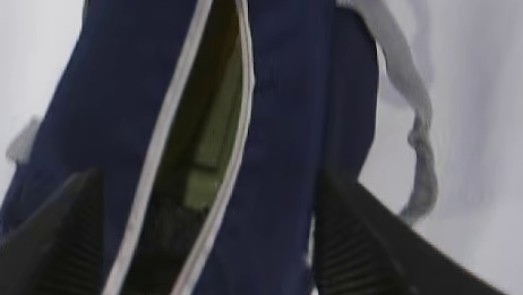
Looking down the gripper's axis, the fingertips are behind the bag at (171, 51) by 105 mm.
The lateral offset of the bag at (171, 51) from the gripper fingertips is 11 mm left.
